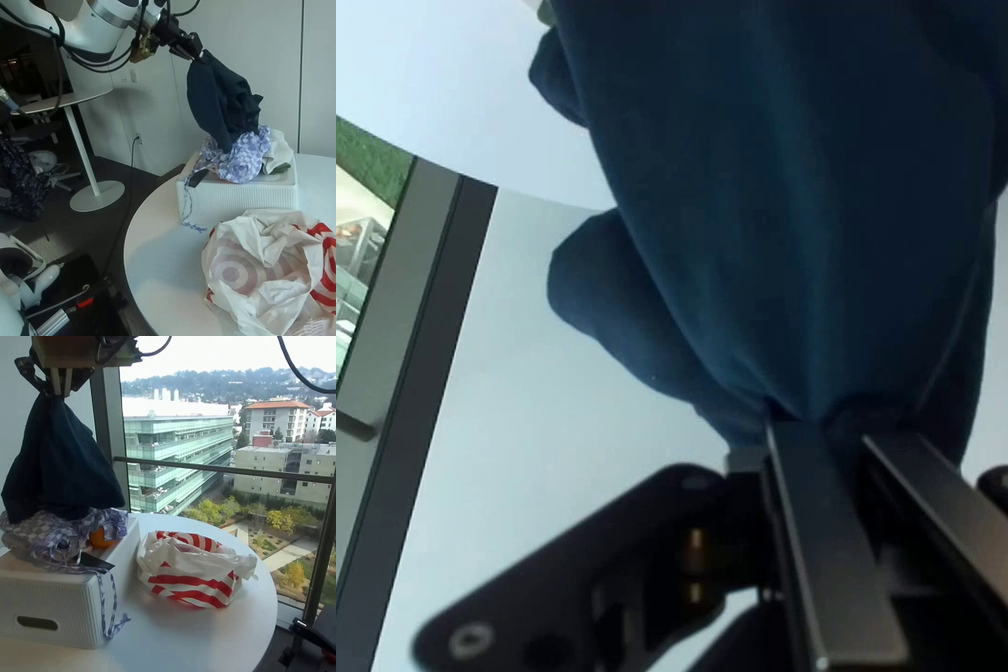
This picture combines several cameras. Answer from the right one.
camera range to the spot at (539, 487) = 49 inches
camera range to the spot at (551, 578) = 4 inches
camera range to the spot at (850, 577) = 3 inches
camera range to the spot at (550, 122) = 30 inches
